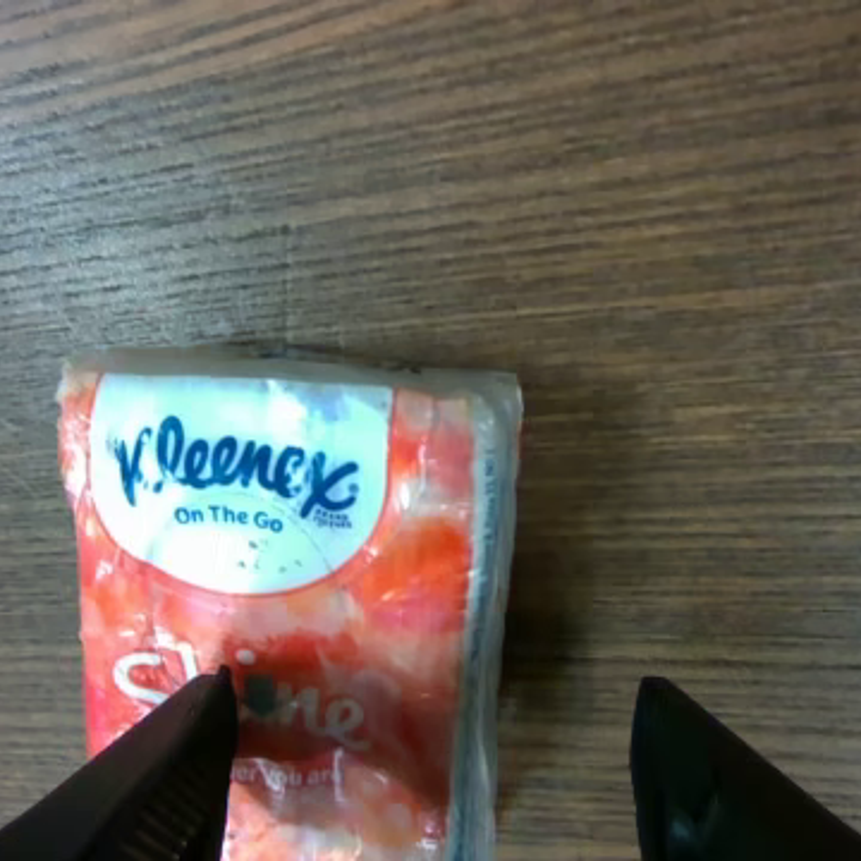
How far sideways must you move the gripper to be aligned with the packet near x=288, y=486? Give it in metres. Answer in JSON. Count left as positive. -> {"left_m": 0.016}
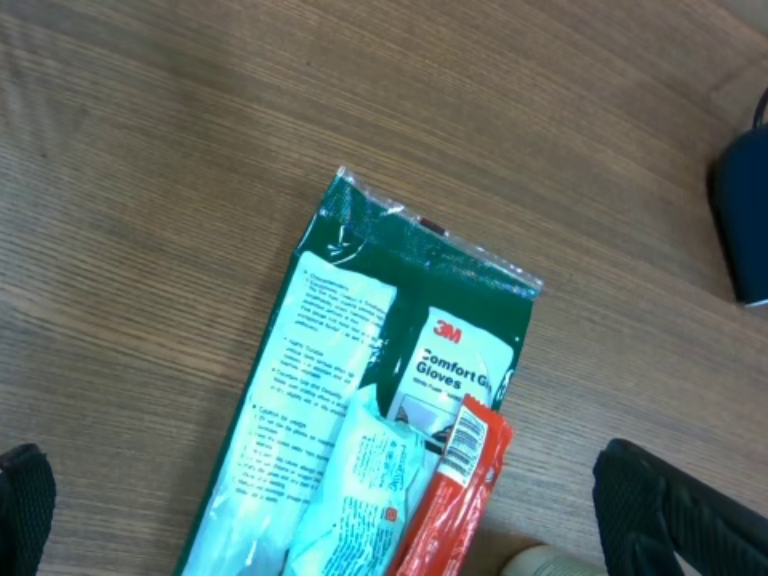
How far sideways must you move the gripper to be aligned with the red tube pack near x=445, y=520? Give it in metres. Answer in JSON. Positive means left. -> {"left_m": -0.051}
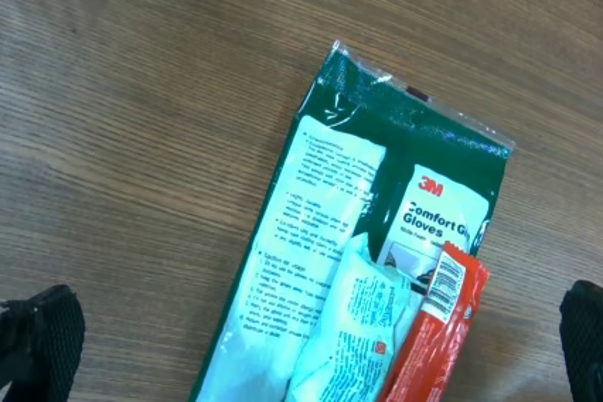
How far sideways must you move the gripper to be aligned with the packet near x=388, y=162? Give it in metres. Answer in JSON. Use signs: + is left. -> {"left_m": -0.038}
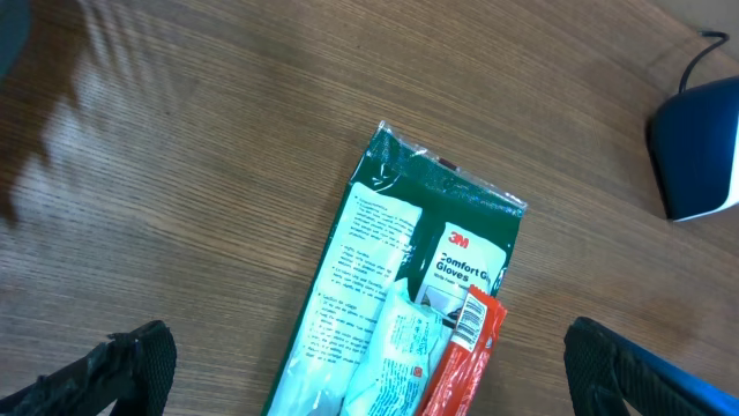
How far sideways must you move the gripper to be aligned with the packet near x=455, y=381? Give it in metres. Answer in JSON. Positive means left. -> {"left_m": -0.050}
